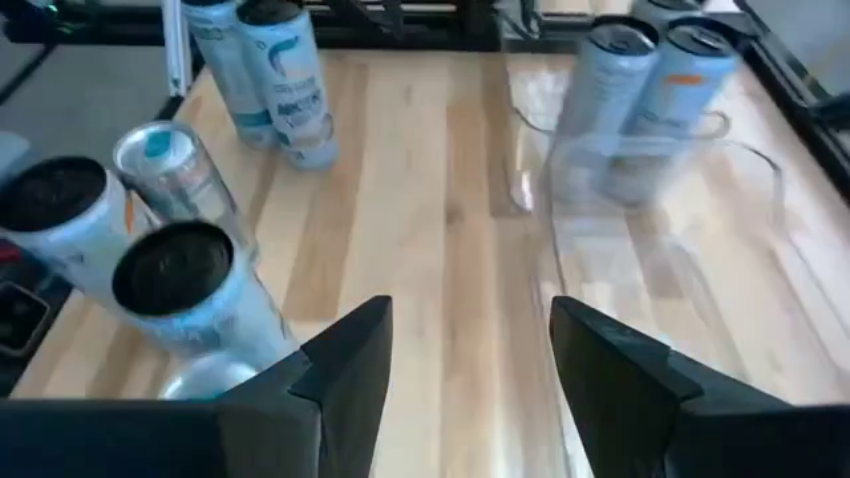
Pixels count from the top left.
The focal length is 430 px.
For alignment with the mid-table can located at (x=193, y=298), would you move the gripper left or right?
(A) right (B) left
(B)

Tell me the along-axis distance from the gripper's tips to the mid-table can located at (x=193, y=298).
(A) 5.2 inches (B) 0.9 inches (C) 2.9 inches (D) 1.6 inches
(C)

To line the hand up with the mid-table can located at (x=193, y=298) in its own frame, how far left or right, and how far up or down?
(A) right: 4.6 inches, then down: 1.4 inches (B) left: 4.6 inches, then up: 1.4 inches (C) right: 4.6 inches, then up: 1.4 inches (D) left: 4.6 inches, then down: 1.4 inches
(D)

